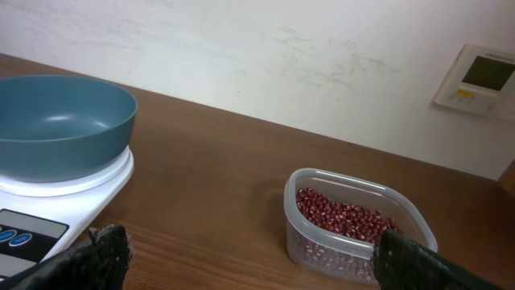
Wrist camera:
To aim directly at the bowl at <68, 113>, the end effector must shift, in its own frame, down.
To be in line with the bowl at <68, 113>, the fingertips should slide 25.5cm to the left.
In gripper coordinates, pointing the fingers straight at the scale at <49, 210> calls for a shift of 20.7cm to the left and 9.7cm down.
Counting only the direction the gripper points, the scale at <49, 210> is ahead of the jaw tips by 13.5cm.
